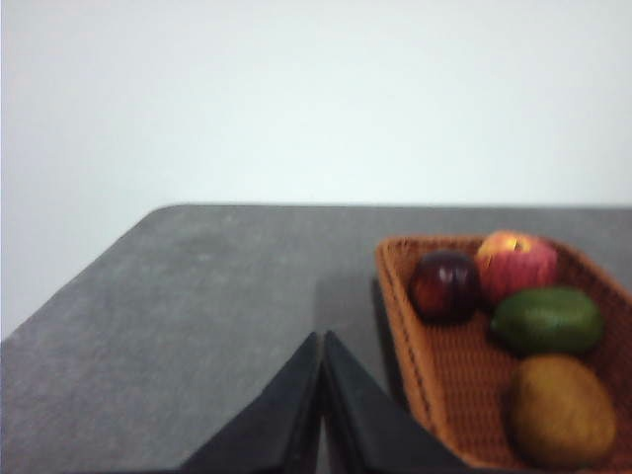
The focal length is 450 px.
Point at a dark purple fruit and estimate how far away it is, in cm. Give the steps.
Position in the image: (443, 284)
Opposite edges: (439, 251), (449, 321)
Apparent size = sqrt((449 - 439)^2 + (321 - 251)^2) = 71 px
Physical size: about 6.2 cm
Depth = focal length * physical size / apparent size = 450 * 6.2 / 71 = 39.3 cm
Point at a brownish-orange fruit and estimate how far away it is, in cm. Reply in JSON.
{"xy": [562, 411], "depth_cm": 25.4}
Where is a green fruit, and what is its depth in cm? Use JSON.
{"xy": [548, 318], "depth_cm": 33.9}
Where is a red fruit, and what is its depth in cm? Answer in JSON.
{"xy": [515, 263], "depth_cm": 38.6}
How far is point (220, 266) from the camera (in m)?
0.540
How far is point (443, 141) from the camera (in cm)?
71.8
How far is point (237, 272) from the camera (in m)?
0.524
